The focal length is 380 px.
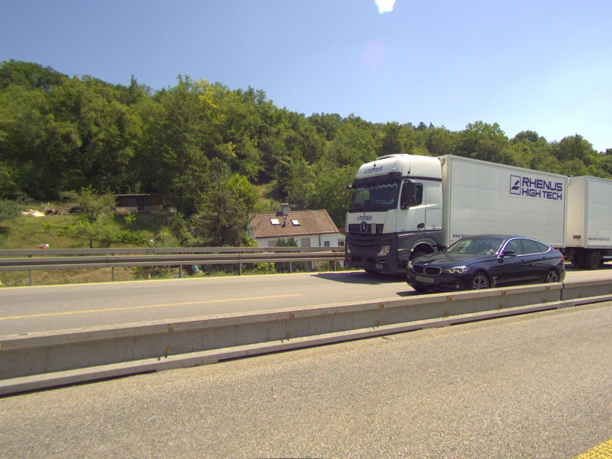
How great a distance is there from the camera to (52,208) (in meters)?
53.2

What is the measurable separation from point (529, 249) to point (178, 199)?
54.0 meters

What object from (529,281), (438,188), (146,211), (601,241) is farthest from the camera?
(146,211)

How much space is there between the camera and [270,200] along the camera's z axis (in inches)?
2412

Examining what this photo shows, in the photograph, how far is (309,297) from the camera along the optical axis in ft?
27.1

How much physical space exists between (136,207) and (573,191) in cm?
5572

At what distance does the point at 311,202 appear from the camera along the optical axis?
203 ft

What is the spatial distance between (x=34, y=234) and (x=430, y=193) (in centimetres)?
4999

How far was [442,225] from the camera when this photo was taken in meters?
12.6

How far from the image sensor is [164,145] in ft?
178

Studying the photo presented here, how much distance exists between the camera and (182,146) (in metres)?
54.4

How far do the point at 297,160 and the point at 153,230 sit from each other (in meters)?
31.8

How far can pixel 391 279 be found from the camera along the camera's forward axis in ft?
38.1

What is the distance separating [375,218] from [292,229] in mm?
33977

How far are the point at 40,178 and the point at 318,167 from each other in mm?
47623

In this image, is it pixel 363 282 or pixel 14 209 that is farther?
pixel 14 209

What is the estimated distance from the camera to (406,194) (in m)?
14.8

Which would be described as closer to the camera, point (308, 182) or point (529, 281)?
point (529, 281)

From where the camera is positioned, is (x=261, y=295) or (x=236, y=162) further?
(x=236, y=162)

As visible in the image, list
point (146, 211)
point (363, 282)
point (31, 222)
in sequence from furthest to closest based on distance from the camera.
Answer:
point (146, 211) > point (31, 222) > point (363, 282)

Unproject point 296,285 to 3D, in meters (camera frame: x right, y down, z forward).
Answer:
(-0.26, 1.43, 10.00)

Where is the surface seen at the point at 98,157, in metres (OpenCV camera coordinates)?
(-33.86, -11.21, 60.31)

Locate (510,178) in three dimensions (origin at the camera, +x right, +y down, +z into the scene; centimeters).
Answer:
(769, -186, 1446)
